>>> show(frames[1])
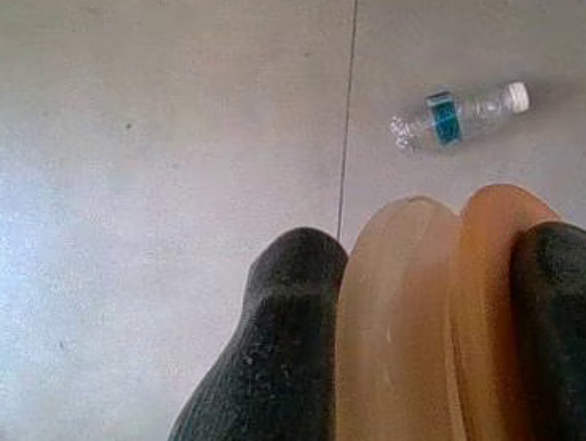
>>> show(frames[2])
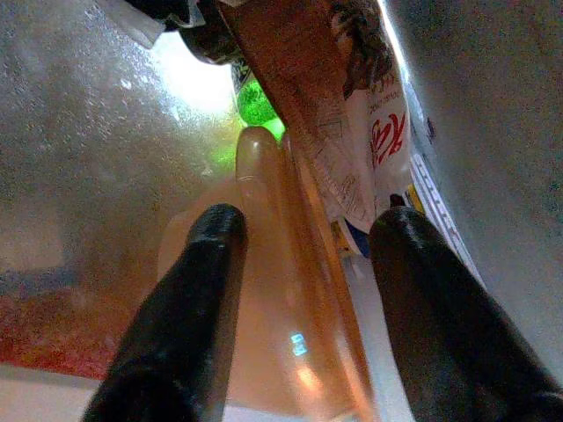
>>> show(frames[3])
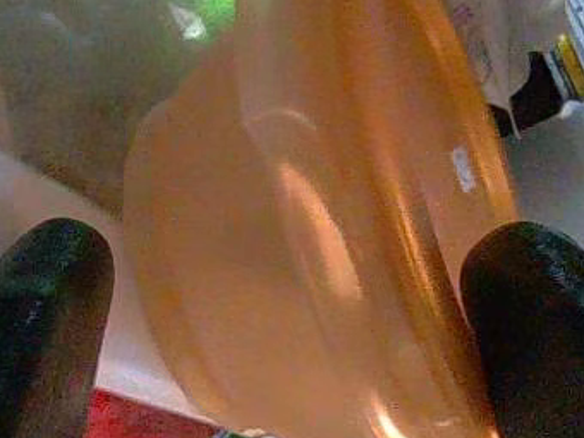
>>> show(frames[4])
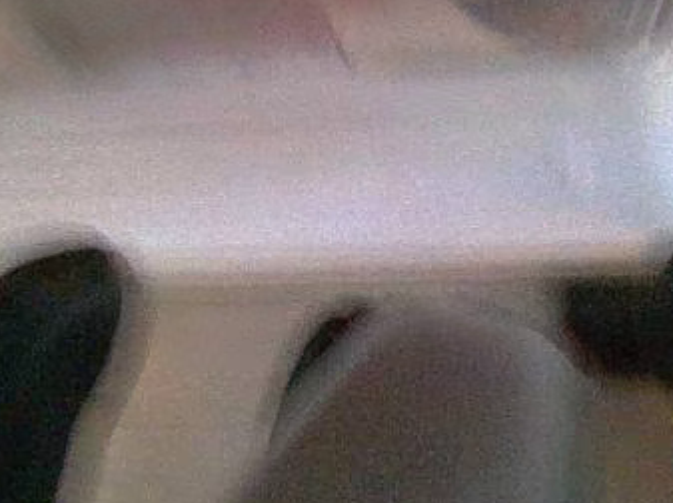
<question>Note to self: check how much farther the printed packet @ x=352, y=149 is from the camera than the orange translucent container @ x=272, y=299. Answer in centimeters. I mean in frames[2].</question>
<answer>approx. 15.3cm</answer>
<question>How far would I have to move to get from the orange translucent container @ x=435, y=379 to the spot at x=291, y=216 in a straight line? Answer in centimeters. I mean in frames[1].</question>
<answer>approx. 61.4cm</answer>
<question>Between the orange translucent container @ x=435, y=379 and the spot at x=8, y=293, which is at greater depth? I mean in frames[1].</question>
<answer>the spot at x=8, y=293</answer>
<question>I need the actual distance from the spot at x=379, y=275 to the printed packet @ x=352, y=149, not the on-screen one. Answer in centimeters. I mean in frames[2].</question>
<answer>approx. 17.9cm</answer>
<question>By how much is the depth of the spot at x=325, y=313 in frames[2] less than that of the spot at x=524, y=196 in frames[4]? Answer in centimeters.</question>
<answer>37.5cm</answer>
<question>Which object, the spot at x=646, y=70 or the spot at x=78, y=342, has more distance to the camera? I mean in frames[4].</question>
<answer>the spot at x=646, y=70</answer>
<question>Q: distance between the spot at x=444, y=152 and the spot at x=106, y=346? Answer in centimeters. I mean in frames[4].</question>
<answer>approx. 41.9cm</answer>
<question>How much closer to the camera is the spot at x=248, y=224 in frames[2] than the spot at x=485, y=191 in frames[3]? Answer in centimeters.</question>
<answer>6.9cm</answer>
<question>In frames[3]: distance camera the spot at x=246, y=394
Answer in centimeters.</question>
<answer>approx. 13.1cm</answer>
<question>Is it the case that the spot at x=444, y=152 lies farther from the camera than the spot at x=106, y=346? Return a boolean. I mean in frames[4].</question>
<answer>true</answer>
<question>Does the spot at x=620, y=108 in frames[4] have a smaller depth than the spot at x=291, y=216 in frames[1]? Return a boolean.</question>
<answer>true</answer>
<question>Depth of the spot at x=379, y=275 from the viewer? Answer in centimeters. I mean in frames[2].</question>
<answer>approx. 9.5cm</answer>
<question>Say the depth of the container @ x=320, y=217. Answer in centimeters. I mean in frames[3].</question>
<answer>approx. 9.2cm</answer>
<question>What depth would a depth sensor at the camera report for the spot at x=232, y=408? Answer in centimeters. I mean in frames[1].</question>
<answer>approx. 6.1cm</answer>
